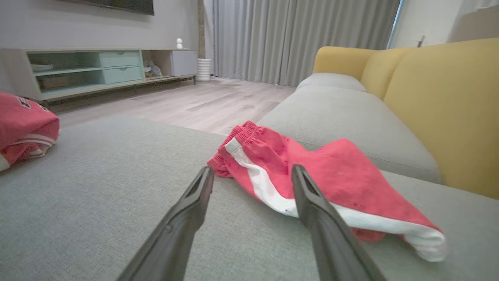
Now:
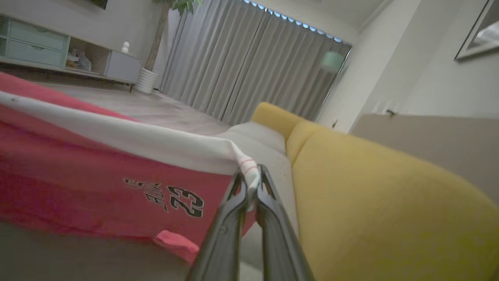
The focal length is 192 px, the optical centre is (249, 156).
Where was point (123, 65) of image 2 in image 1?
[183, 61]
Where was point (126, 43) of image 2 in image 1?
[179, 40]
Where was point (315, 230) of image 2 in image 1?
[452, 144]
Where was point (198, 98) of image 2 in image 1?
[251, 70]
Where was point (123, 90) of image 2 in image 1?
[189, 84]
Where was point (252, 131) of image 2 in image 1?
[323, 80]
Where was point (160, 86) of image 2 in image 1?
[214, 70]
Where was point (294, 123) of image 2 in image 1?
[367, 58]
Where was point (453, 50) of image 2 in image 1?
out of view
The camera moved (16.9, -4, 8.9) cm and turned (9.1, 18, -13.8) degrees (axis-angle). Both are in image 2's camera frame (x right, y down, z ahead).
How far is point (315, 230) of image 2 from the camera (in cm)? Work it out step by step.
In image 1: (452, 144)
Lens distortion: too large to triangulate
Depth: about 55.3 cm
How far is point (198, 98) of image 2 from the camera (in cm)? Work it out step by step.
In image 1: (251, 70)
Lens distortion: small
With the camera's turn undone = (251, 70) rotated by (-9.1, -18, 13.8) degrees = (208, 98)
Parallax in x = 208 - 198 = 10 px
Pixels from centre = 208 - 249 = -41 px
Depth = (focal length * move right - pixels from centre * move ahead) / parallax = (192 * 16.9 - (-41) * 8.9) / 10 = (3244.8 - (-364.9)) / 10 = 3609.7 / 10 = 361.0 cm
